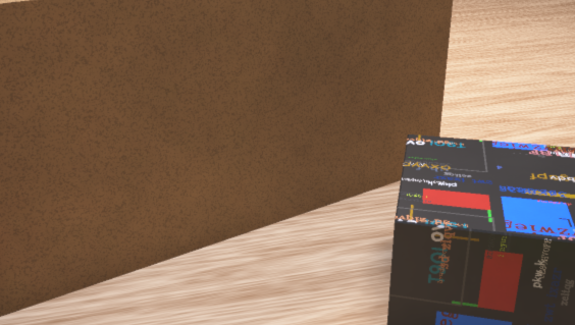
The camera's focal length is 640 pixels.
- Estimate the distance that separates the surface at (380, 241) and the surface at (104, 95).
(A) 16.5 inches
(B) 7.9 inches
- B
- Estimate the distance that separates the surface at (334, 79) and the surface at (228, 198).
(A) 4.2 inches
(B) 6.0 inches
(C) 8.5 inches
- A
- Estimate the distance that separates the surface at (494, 176) and the surface at (301, 77).
(A) 11.5 inches
(B) 24.4 inches
(C) 5.4 inches
- C
- At what distance from the camera does the surface at (494, 176) appear?
(A) 13.7 inches
(B) 7.4 inches
- A
- the camera and the surface at (499, 156) more than 6 inches apart?
(A) Yes
(B) No
- A
- the depth at the surface at (104, 95)?
(A) 8.0 inches
(B) 4.7 inches
(C) 13.5 inches
(D) 2.8 inches
- C
- How far away does the surface at (380, 241) sit from the point where this was shot?
(A) 37.5 inches
(B) 16.8 inches
(C) 56.1 inches
(D) 25.1 inches
- B
- what depth is the surface at (228, 198) at
(A) 6.1 inches
(B) 16.4 inches
(C) 3.7 inches
(D) 10.0 inches
- B
